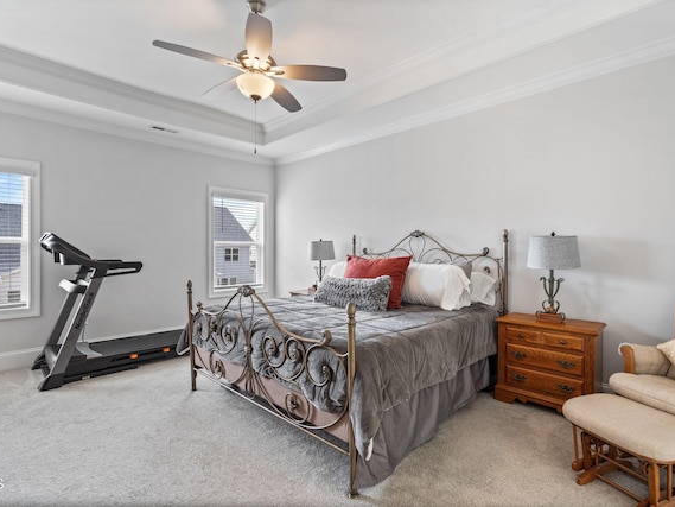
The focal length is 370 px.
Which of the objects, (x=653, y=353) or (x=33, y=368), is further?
(x=33, y=368)

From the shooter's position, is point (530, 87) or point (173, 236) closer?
point (530, 87)

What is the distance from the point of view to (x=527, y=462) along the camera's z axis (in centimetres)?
216

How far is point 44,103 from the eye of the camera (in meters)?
3.77

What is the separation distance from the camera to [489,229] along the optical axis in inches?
142

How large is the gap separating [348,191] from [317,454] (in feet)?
11.2

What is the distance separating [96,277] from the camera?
3.49m

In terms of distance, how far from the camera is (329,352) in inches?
78.6

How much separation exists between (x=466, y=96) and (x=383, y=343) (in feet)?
8.78

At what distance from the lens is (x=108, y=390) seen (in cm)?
337

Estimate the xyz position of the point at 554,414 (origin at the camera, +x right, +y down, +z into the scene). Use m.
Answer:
(1.63, 1.21, 2.74)

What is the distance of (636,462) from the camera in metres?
2.15

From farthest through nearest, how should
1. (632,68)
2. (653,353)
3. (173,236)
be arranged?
(173,236) → (632,68) → (653,353)

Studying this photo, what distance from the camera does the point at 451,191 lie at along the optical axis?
12.8ft

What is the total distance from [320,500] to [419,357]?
922mm

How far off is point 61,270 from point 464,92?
4637 mm

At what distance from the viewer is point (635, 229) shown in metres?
2.78

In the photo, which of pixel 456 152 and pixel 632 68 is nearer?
pixel 632 68

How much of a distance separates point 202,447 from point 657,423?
2.52 meters

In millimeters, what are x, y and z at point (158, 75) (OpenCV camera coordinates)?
(-1724, -1715, 3589)

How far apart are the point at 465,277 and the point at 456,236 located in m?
0.68

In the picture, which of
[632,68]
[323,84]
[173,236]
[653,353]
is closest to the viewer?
[653,353]

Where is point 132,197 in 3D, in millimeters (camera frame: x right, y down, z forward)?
(-2539, -690, 4617)
